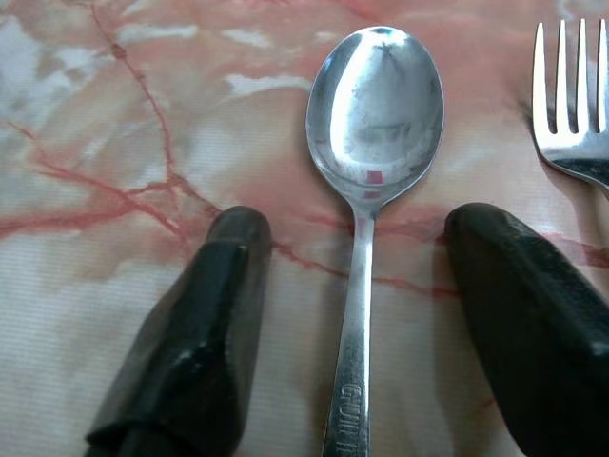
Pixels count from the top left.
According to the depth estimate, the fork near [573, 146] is 113 mm from the camera.
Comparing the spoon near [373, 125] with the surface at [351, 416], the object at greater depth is the spoon near [373, 125].
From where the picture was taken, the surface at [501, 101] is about 127 mm away.
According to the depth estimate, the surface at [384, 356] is 91 mm from the camera.
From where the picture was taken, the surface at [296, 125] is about 130 mm away.
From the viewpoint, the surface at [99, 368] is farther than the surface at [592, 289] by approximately 36 mm.
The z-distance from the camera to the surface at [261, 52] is 152 mm.
